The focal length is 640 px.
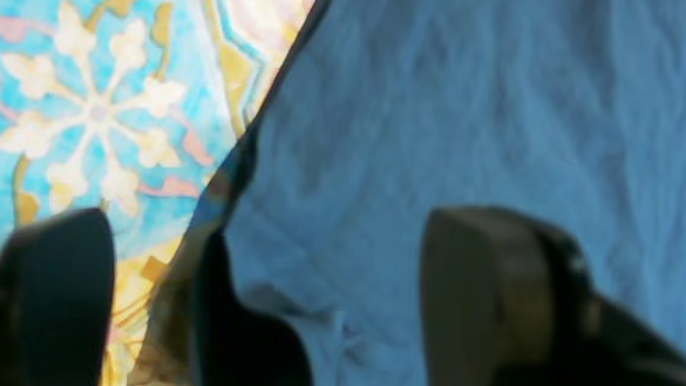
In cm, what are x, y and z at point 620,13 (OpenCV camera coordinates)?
(16.3, -10.3, 41.2)

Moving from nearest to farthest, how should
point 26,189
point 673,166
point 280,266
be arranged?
point 26,189, point 280,266, point 673,166

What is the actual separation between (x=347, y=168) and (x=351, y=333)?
0.068m

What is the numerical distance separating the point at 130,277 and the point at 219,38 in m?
0.089

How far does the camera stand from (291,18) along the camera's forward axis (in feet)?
0.822

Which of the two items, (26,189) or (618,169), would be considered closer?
(26,189)

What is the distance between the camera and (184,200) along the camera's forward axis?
0.215 meters

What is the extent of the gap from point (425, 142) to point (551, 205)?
106 millimetres

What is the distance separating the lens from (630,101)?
423 mm

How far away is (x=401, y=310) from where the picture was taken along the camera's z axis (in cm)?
28.3

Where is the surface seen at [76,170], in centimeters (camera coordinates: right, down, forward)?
(-8.2, -0.7, 19.2)

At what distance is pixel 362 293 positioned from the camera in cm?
26.9

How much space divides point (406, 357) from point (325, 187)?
0.290 feet

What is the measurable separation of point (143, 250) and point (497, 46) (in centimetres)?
21.3

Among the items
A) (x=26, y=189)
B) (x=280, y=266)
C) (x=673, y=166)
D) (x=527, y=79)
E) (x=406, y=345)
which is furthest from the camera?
(x=673, y=166)

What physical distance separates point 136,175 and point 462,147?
0.166 meters

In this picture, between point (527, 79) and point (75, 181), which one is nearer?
point (75, 181)

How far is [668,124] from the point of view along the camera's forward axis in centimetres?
45.9

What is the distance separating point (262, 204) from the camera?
0.236 meters

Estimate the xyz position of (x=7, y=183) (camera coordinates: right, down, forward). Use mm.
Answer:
(-97, -3, 179)

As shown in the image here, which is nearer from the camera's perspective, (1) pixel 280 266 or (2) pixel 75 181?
(2) pixel 75 181

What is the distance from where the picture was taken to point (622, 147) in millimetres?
413

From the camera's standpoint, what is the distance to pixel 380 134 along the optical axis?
279 millimetres
